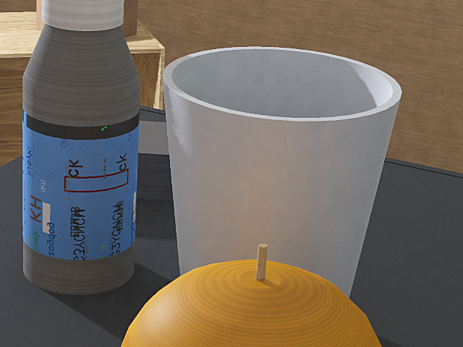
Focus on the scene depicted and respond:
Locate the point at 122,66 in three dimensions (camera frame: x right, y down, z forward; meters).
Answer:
(-0.040, -0.040, 0.447)

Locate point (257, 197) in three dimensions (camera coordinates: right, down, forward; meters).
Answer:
(0.008, 0.008, 0.392)

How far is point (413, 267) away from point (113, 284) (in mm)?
128

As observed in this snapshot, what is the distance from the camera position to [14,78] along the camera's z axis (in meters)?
1.97

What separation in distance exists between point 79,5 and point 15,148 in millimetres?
1616

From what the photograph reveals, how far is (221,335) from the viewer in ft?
1.03

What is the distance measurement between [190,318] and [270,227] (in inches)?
3.29

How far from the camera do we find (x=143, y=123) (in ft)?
1.93

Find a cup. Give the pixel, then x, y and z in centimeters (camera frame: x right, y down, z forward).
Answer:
(276,159), at (1.4, -0.4, 38.5)

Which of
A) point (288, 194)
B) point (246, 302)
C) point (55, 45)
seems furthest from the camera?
point (55, 45)

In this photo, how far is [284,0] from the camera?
14.154ft

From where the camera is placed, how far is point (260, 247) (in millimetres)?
326

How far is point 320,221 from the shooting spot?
399 mm

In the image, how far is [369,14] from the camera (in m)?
4.19

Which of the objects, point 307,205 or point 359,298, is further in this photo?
point 359,298

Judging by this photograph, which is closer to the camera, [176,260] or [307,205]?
[307,205]

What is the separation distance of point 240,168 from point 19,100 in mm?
1644

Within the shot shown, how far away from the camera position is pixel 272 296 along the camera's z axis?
0.32 metres
